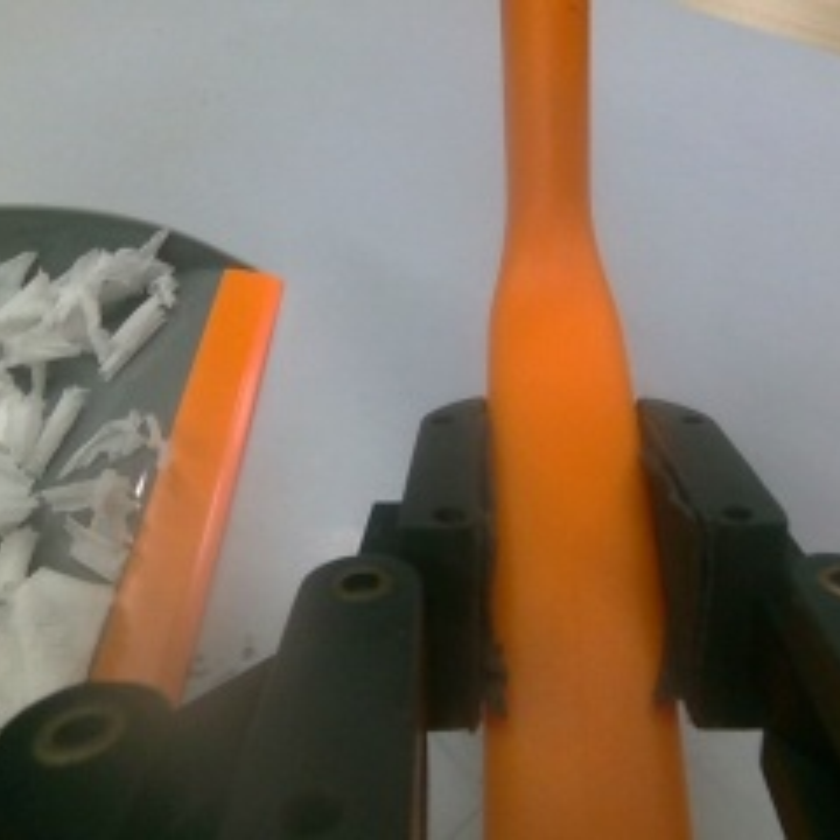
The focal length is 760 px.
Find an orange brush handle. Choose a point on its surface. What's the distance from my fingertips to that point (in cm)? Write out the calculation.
Where the fingertips would meet: pixel (555, 477), depth ≈ 11.2 cm
Orange brush handle: pixel (148, 638), depth ≈ 16.1 cm
Ahead = object depth - fingertip depth = 16.1 - 11.2 = 4.9 cm
Right of the fingertips ≈ -8.3 cm
Down from the fingertips ≈ 3.8 cm
Straight-line distance = sqrt(ahead^2 + right^2 + down^2) = sqrt(4.9^2 + (-8.3)^2 + 3.8^2) = 10.4 cm
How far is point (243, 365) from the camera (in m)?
0.209
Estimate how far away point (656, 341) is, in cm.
20.8
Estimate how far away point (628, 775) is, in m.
0.076
